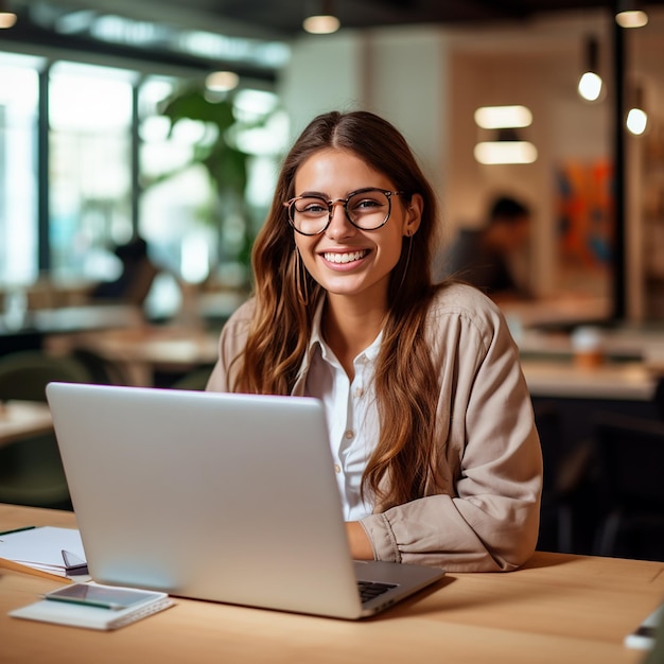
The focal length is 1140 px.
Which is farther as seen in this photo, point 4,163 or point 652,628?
point 4,163

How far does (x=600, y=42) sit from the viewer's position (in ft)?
31.7

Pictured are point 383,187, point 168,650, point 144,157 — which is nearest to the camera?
point 168,650

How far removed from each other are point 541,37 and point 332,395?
328 inches

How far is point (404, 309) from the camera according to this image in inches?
77.6

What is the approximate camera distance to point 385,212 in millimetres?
1918

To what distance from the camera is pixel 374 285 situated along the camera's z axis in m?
2.01

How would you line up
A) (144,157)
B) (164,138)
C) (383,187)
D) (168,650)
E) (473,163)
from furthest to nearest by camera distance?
(144,157)
(473,163)
(164,138)
(383,187)
(168,650)

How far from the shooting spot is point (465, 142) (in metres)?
10.3

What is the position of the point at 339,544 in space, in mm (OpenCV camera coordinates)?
(9, 254, 1367)

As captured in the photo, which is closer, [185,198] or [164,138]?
[164,138]

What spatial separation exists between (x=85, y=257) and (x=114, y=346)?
253 inches

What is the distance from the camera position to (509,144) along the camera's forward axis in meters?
10.1

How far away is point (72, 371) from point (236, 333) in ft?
6.51

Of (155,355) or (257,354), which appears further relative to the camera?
(155,355)

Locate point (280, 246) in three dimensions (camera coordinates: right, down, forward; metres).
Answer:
(-0.10, -0.16, 2.12)

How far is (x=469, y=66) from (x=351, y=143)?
8.84 meters

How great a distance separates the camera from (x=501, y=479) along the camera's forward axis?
176 cm

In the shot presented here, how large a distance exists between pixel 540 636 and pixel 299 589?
30 cm

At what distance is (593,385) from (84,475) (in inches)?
131

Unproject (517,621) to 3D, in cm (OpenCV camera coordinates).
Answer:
(24, 37, 146)

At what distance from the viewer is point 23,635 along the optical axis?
1417 millimetres

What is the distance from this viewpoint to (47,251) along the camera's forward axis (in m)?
11.6
